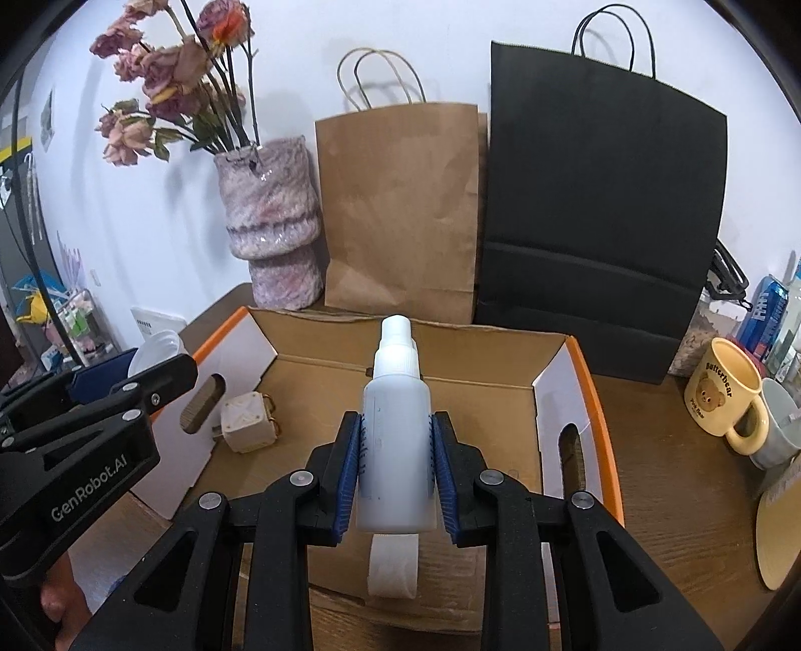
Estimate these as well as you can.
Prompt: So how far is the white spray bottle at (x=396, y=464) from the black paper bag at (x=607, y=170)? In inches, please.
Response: Around 11.0 inches.

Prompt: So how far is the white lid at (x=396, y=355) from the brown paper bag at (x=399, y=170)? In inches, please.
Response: Around 10.1 inches.

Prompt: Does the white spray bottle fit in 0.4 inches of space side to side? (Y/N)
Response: N

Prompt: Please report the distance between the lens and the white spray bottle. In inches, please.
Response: About 3.8 inches from the camera.

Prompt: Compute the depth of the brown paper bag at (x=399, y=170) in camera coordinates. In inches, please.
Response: Roughly 11.8 inches from the viewpoint.

